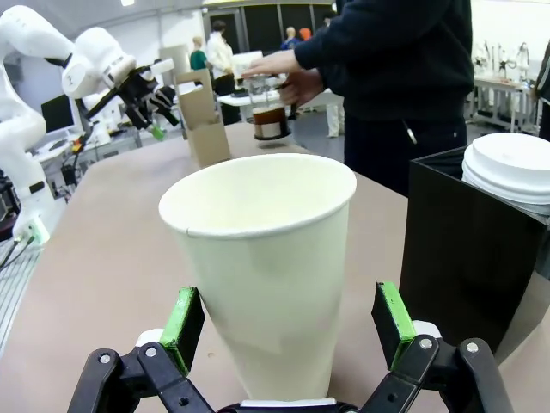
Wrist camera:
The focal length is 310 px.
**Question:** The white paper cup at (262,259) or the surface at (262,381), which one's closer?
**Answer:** The white paper cup at (262,259)

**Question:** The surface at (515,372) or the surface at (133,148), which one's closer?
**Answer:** The surface at (515,372)

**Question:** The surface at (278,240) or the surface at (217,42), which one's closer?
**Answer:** The surface at (278,240)

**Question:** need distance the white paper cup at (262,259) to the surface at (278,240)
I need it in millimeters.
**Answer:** 9 mm

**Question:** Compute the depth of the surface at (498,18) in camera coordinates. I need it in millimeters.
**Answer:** 3572 mm

